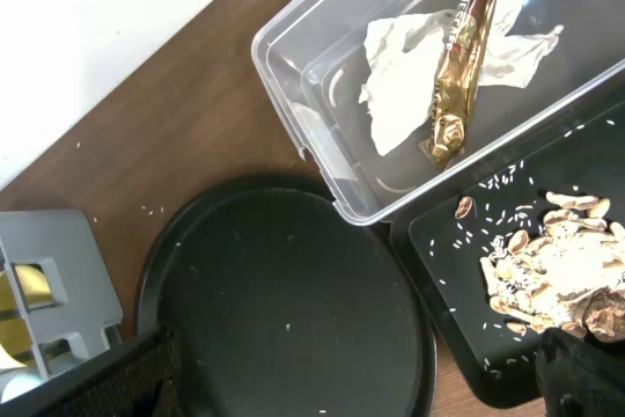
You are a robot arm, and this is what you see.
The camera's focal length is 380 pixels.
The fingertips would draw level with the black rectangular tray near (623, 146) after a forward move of 9 inches.
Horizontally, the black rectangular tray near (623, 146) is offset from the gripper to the right.
